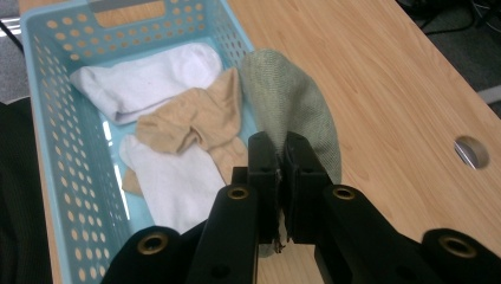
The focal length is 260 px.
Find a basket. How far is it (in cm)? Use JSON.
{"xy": [56, 154], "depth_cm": 21.5}
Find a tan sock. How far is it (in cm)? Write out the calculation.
Location: (189, 121)
Edges: (182, 94), (224, 180)
Apparent size = √((224 − 182)² + (180 − 94)²) = 96 px
Real size ≈ 11.7 cm
Depth = focal length × real size / apparent size = 260 × 11.7 / 96 = 31.7 cm
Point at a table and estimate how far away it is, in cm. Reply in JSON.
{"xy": [378, 107], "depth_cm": 36.7}
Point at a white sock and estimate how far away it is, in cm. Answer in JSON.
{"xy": [147, 81], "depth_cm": 32.4}
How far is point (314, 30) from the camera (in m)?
0.42
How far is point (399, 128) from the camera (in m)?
0.36
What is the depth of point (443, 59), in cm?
42.7
